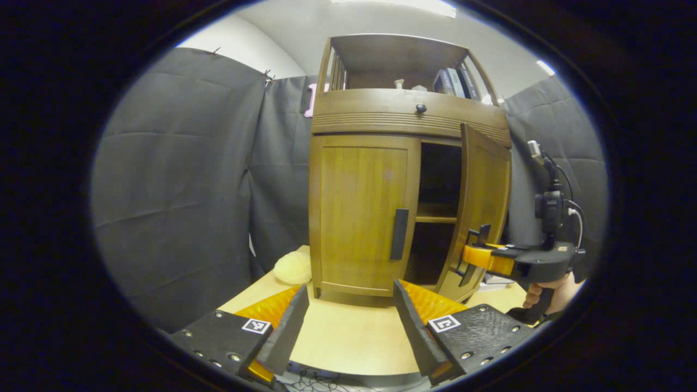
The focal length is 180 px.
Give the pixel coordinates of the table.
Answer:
(348, 332)

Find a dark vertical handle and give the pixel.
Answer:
[399, 233]

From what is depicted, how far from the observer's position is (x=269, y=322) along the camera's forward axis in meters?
0.06

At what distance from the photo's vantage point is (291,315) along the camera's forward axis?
72 millimetres

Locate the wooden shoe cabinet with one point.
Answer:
(405, 116)

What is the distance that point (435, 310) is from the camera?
0.07 m
